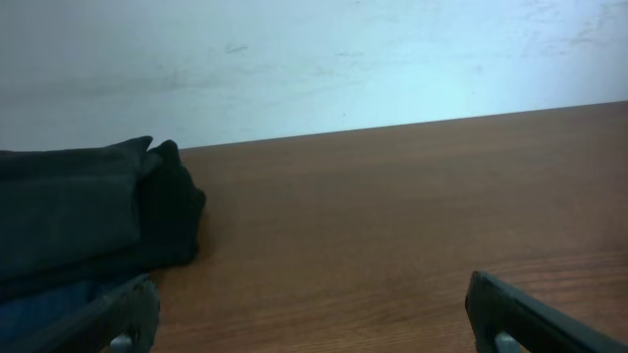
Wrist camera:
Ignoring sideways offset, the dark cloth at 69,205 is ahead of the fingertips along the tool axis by 16 centimeters.
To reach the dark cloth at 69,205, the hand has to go left.
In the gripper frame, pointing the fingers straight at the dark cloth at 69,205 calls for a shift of 21 centimeters to the left and 7 centimeters down.
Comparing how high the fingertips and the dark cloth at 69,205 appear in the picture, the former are lower.
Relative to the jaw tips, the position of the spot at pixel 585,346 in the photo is lower.
